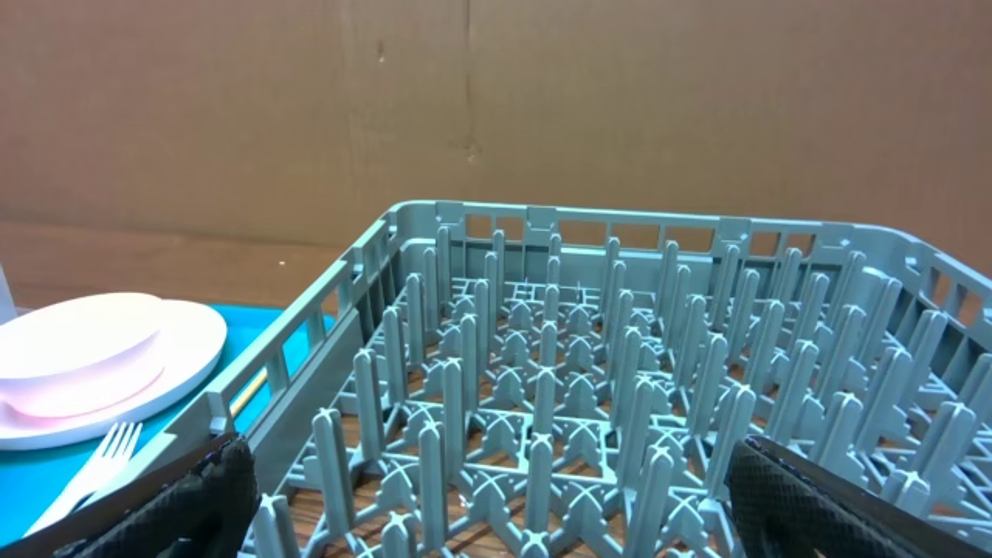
Query: Would you need to subtract from the fork at (109, 459)'s x-coordinate to reach the centre's x?
Result: No
Query: Would a sideways shift to the camera's right take the gripper toward or away from the fork at (109, 459)?
Result: Away from
Query: Is a rightward sweep from the image centre the one that risks meeting the white bowl at (81, 351)?
Result: No
